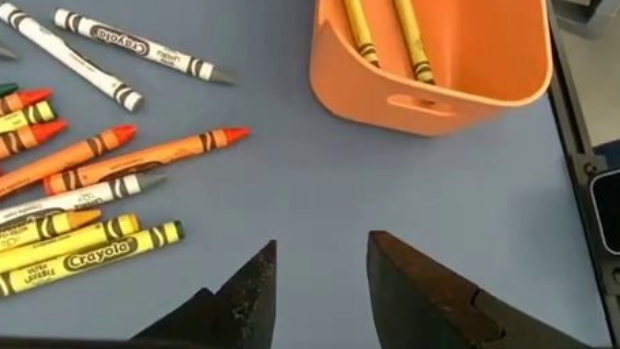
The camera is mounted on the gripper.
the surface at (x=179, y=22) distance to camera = 8.7 in
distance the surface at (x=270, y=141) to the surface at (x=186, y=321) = 6.3 in
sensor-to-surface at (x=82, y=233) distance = 6.7 in
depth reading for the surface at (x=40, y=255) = 6.5 in
